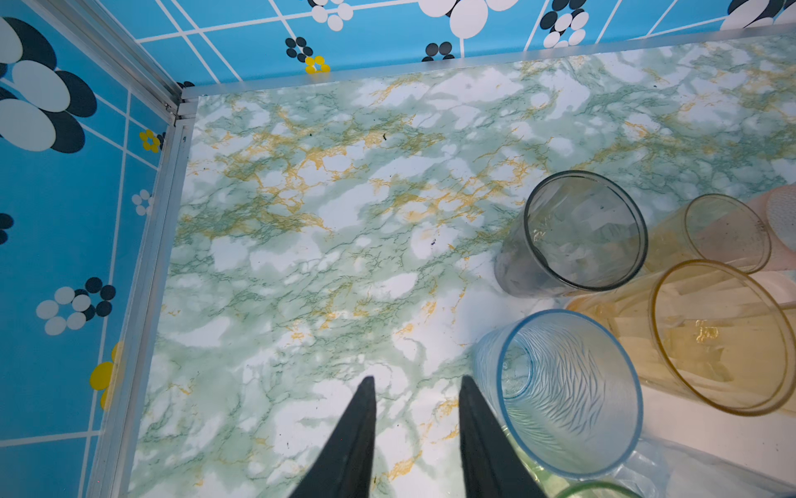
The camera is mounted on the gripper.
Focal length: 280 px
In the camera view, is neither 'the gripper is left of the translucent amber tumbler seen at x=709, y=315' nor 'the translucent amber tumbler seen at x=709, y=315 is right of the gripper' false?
yes
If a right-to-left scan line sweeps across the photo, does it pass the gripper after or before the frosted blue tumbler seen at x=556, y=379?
after
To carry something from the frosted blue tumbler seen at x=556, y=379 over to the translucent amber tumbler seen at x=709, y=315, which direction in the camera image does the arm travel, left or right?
right
